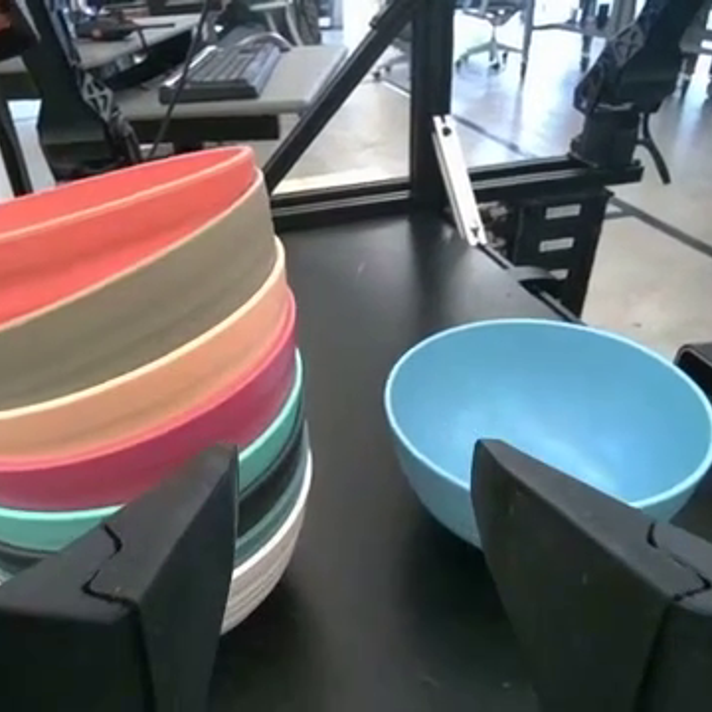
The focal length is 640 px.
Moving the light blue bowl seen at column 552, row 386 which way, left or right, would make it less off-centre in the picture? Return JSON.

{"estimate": "left"}

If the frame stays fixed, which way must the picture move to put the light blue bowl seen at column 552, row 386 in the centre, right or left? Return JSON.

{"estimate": "left"}

